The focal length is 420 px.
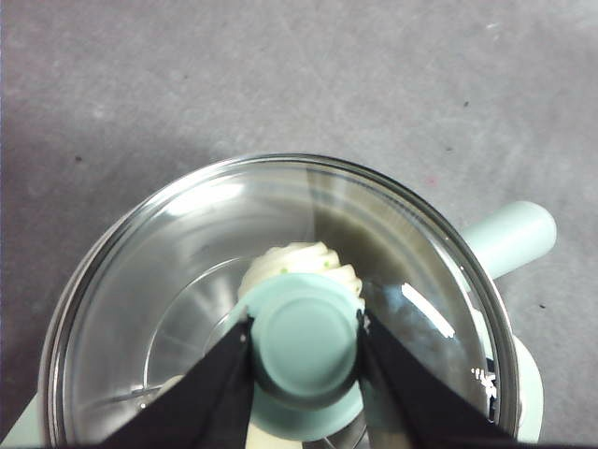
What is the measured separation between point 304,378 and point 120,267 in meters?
0.087

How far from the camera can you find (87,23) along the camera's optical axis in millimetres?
334

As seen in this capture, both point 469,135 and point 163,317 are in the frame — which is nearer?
point 163,317

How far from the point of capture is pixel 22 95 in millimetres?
307

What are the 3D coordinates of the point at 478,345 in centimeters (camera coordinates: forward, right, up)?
(16.2, 6.6, -4.6)

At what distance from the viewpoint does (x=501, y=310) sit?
0.532 ft

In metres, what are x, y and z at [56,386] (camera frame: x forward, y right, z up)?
(0.134, -0.078, -0.051)

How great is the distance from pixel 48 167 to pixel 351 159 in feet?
0.730

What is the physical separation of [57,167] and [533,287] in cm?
37.2

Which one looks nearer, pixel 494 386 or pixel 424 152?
pixel 494 386

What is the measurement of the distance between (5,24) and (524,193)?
0.440 m

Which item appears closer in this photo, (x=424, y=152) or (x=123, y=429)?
(x=123, y=429)

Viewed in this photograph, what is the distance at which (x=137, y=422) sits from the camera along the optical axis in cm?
7.3

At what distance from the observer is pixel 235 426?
0.101 metres

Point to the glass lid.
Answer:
[186, 272]

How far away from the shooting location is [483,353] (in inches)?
6.33

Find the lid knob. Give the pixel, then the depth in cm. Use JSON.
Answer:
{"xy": [304, 338], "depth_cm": 10.4}

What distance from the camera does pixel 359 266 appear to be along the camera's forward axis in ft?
0.598

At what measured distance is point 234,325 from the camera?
112 mm
